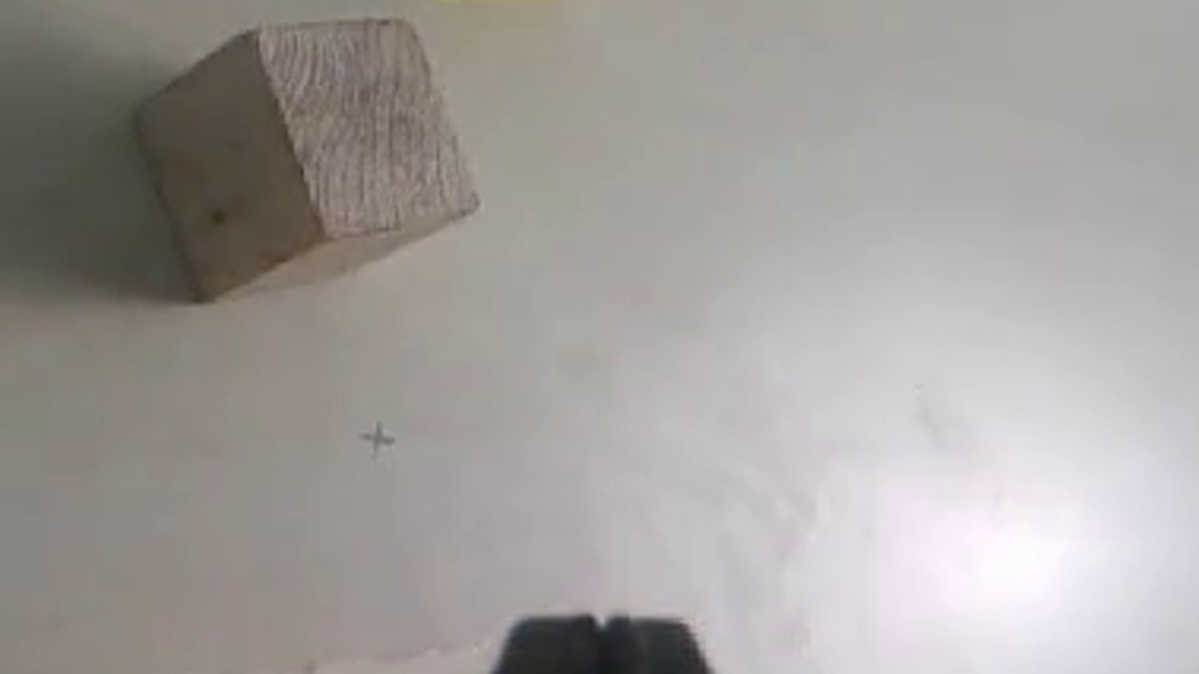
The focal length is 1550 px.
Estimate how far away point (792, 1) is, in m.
0.590
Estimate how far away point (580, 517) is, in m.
0.432
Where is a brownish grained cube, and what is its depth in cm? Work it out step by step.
Position in the image: (305, 153)
Opposite edges: (162, 201), (439, 99)
Apparent span = sqrt((439 - 162)^2 + (201 - 99)^2) = 295 px
Actual span: about 6.7 cm
Depth = focal length * actual span / apparent span = 1550 * 6.7 / 295 = 35.2 cm
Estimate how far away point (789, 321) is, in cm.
52.9
